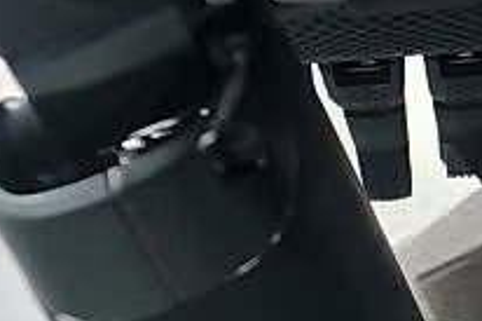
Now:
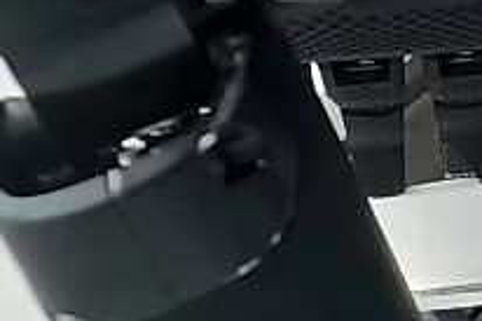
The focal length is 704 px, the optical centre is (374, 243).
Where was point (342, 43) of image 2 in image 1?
on the gripper
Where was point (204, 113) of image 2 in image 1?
on the gripper
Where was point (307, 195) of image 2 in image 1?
on the gripper
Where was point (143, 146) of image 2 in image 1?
on the gripper
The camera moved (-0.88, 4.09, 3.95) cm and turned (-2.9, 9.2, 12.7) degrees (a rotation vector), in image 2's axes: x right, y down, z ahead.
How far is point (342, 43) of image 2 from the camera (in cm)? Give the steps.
Same point in image 1: it moves with the camera, so can't triangulate
Depth by eye ≈ 7.8 cm
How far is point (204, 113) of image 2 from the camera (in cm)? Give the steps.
Same point in image 1: it moves with the camera, so can't triangulate
Depth by eye ≈ 5.1 cm
